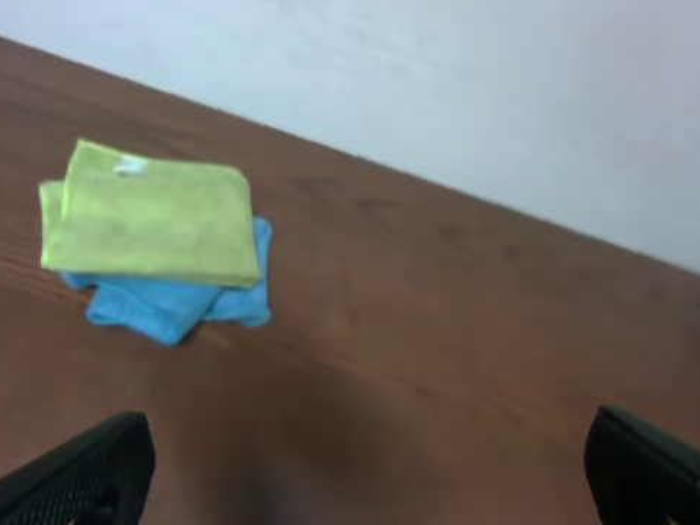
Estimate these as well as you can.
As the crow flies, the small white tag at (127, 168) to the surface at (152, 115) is 7.7 in.
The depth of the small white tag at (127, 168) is 16.2 in.
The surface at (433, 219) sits 24.3 in from the camera.
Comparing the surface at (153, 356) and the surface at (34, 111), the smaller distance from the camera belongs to the surface at (153, 356).
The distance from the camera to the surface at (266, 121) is 25.8 in.
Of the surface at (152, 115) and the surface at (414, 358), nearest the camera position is the surface at (414, 358).
